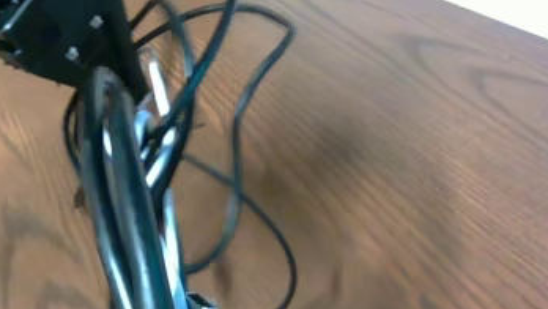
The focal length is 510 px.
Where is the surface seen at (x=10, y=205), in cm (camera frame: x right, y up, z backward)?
(-25.4, -4.9, -45.7)

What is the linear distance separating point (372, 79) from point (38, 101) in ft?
1.257

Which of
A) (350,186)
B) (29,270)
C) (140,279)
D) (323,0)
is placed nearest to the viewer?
(140,279)

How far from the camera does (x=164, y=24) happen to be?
68.5 cm

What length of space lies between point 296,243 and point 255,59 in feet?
0.907

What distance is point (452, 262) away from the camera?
399 mm

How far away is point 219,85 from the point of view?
0.584 m

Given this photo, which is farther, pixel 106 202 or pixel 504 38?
pixel 504 38

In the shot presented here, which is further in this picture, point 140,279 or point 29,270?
point 29,270

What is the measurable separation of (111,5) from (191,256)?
0.223 meters

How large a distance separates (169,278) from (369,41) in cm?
58.1

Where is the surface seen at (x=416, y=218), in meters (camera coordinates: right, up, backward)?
(0.111, -0.052, -0.430)

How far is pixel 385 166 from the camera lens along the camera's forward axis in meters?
0.477

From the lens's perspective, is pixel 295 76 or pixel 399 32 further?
pixel 399 32

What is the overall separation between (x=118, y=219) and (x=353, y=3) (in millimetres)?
662

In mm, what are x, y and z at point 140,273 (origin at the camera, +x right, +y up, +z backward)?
(-21, -19, -78)

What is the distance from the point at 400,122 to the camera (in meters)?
0.520

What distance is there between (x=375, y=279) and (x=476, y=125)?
0.203 meters

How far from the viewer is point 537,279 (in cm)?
38.6

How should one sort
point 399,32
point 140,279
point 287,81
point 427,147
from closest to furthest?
point 140,279 < point 427,147 < point 287,81 < point 399,32

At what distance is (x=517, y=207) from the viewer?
0.436 m

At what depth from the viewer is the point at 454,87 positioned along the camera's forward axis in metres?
0.556

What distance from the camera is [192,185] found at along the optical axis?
0.468m
